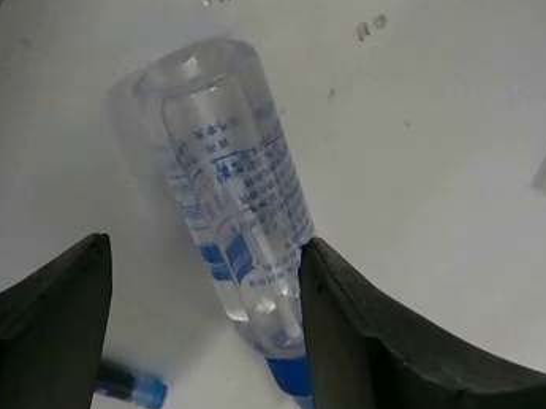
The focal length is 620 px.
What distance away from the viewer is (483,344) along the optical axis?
0.234 meters

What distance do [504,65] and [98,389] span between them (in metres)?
0.157

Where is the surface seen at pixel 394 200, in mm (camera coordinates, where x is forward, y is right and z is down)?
(194, 37, -1)

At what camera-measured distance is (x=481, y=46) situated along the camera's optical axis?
0.574ft

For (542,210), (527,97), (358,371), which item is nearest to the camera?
(358,371)

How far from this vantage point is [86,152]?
0.165 m

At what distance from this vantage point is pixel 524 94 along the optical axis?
7.30 inches

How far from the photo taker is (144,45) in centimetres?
15.4

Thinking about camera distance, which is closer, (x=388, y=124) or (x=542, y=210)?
(x=388, y=124)

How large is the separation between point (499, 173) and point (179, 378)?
123mm

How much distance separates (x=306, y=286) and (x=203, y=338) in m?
0.078

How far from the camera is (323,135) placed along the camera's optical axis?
0.583 ft

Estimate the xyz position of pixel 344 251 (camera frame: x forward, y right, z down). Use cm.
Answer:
(20.0, 2.2, 1.5)

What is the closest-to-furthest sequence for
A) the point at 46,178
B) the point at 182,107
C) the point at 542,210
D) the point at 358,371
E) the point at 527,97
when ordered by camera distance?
the point at 358,371
the point at 182,107
the point at 46,178
the point at 527,97
the point at 542,210

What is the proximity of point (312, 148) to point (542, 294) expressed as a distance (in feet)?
0.354

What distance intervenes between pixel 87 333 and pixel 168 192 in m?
0.060

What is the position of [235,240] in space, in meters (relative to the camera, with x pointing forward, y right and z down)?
(0.155, -0.010, 0.009)

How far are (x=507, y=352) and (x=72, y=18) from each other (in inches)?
7.56

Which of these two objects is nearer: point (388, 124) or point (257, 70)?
point (257, 70)

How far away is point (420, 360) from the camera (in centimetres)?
7.8

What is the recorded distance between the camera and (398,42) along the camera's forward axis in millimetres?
169

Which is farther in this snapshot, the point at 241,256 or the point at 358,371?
the point at 241,256

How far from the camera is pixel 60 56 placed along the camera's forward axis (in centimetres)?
15.1
